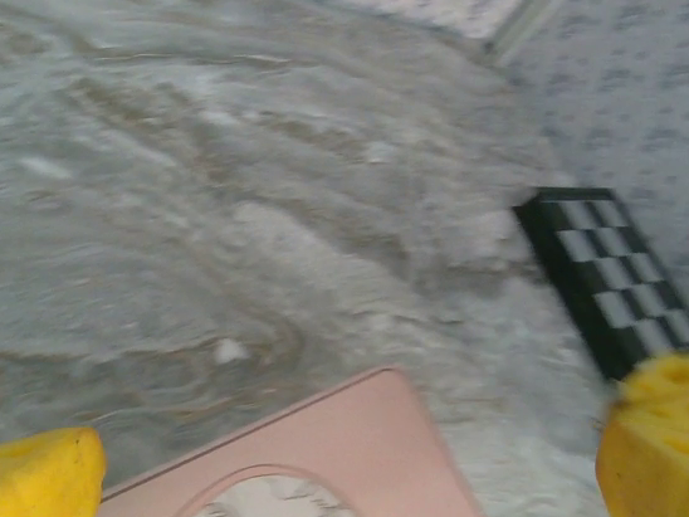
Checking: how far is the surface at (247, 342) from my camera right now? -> Approximately 13.6 inches.
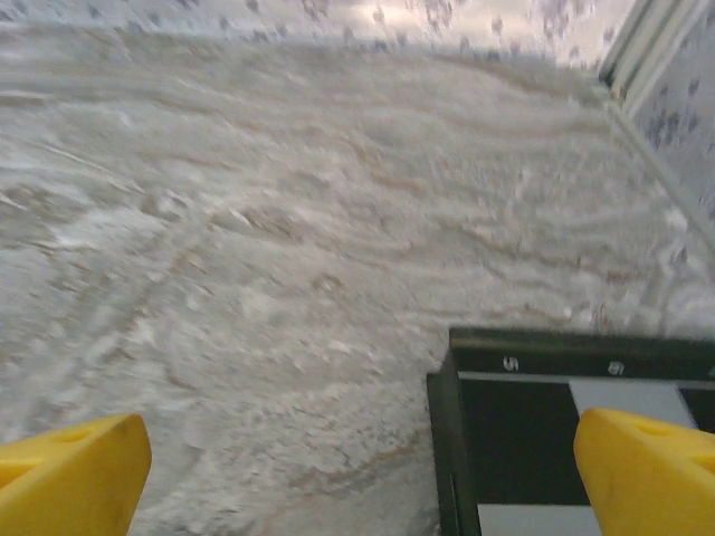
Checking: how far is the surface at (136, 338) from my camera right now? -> Approximately 7.5 inches.
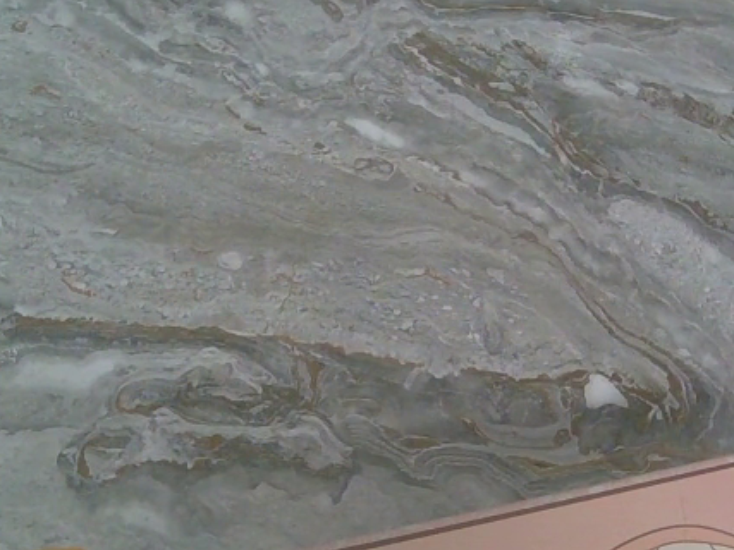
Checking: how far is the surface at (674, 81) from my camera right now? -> Approximately 18.0 inches.
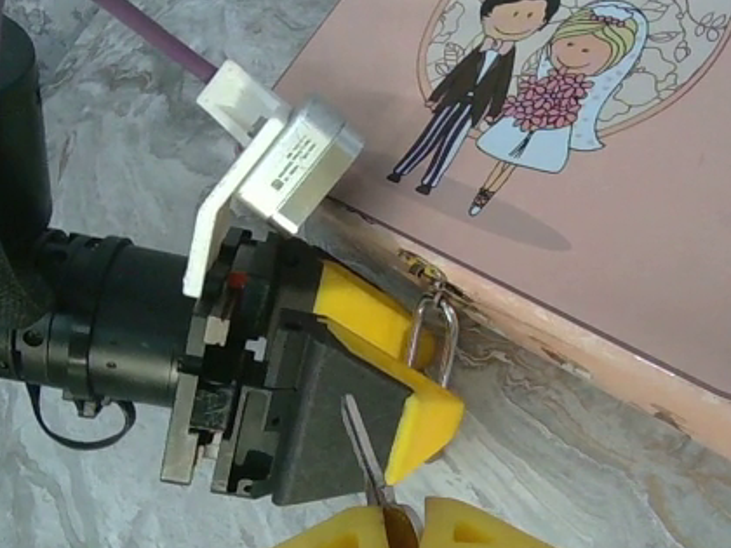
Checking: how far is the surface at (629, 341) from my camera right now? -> Approximately 7.1 inches.
